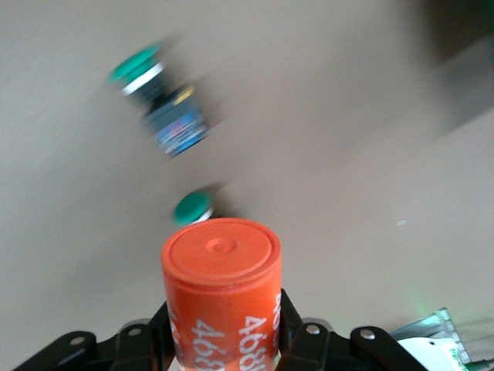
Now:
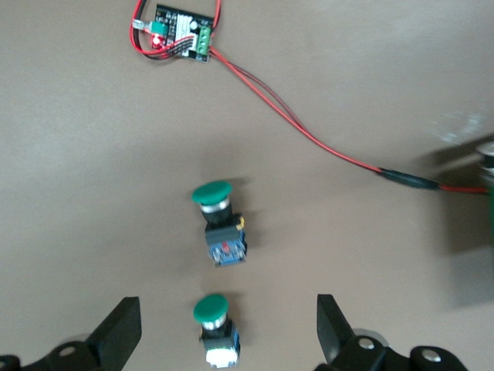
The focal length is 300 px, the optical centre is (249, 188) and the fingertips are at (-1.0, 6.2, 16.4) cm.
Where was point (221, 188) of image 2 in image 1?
[139, 55]
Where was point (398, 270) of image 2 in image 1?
[385, 101]
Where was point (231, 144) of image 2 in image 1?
out of view
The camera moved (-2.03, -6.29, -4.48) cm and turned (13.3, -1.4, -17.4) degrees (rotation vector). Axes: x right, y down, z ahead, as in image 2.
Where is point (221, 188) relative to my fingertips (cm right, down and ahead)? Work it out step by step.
Same point in image 1: (139, 55)
Lens distortion: small
Without the rotation = (139, 55) rotated by (-13.3, 1.4, 17.4) degrees = (186, 109)
Shift in y = 109 - 188 = -79 px
Pixels from centre = 109 - 188 = -79 px
Depth = (focal length * move down - pixels from centre * move ahead) / shift = (300 * (-6.29) - (-79) * (-4.48)) / (-79) = (-1887 - 353.92) / (-79) = -2240.92 / (-79) = 28.4 cm
Right of the camera = (x - centre x) * depth / focal length = (221 - 249) * 28.4 / 300 = -2.7 cm
Down from the camera = (y - centre y) * depth / focal length = (188 - 188) * 28.4 / 300 = 0.0 cm
From the fingertips = (right, down, depth) - fingertips = (-2.7, 0.0, 28.4) - (-1.0, 6.2, 16.4) = (-1.7, -6.2, 12.0) cm
Between the fingers? no
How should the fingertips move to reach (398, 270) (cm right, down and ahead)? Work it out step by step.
Same point in image 1: (385, 101)
Lens distortion: small
Without the rotation = (385, 101) rotated by (-13.3, 1.4, 17.4) degrees = (400, 216)
Shift in y = 216 - 270 = -54 px
Pixels from centre = 216 - 188 = 28 px
Depth = (focal length * move down - pixels from centre * move ahead) / shift = (300 * (-6.29) - 28 * (-4.48)) / (-54) = (-1887 - (-125.44)) / (-54) = -1761.56 / (-54) = 32.6 cm
Right of the camera ≈ 16.4 cm
Down from the camera ≈ 8.9 cm
From the fingertips = (right, down, depth) - fingertips = (16.4, 8.9, 32.6) - (-1.0, 6.2, 16.4) = (17.4, 2.7, 16.2) cm
Between the fingers? no
